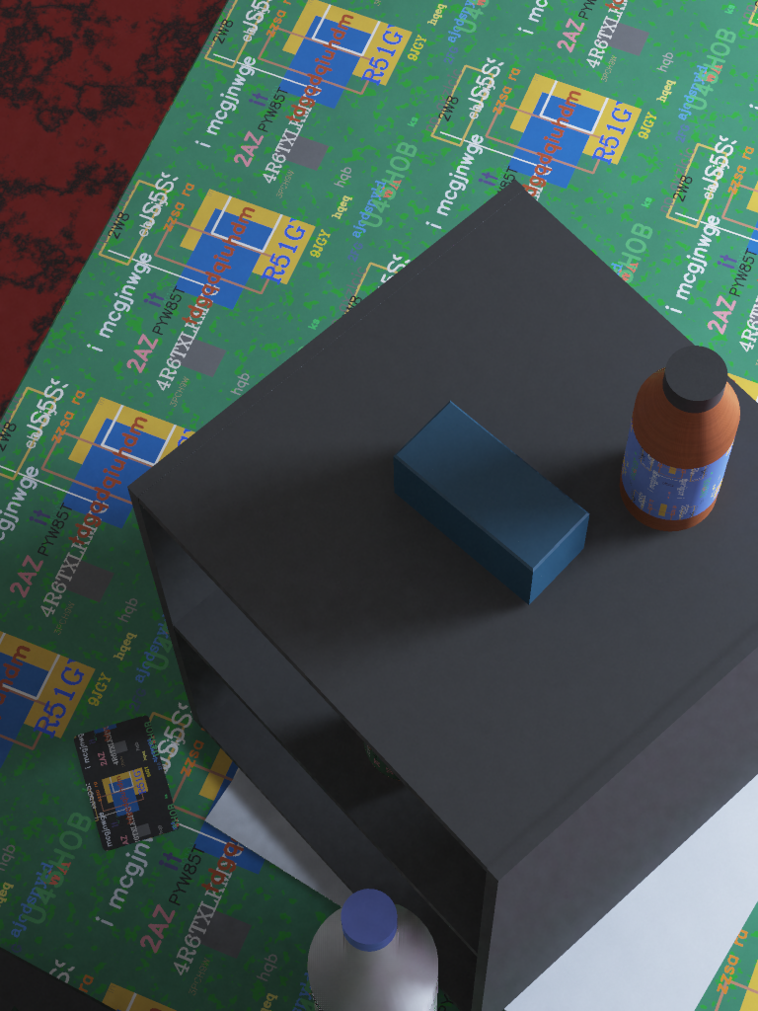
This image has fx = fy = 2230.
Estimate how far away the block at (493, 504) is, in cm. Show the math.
True size ≈ 10.4 cm
Edges: (413, 437), (566, 565)
Size in pixels = sqrt((566 - 413)^2 + (565 - 437)^2) = 199 px
Depth = focal length * true size / size in pixels = 2230 * 10.4 / 199 = 116.5 cm
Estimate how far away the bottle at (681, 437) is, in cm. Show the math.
True size ≈ 5.1 cm
Edges: (630, 425), (730, 450)
Size in pixels = sqrt((730 - 630)^2 + (450 - 425)^2) = 103 px
Depth = focal length * true size / size in pixels = 2230 * 5.1 / 103 = 110.4 cm
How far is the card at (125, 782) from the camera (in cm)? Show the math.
True size ≈ 8.5 cm
Edges: (109, 726), (142, 840)
Size in pixels = sqrt((142 - 109)^2 + (840 - 726)^2) = 119 px
Depth = focal length * true size / size in pixels = 2230 * 8.5 / 119 = 159.3 cm
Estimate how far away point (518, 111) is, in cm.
175.2
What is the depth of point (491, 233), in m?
1.255
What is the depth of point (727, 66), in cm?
176.6
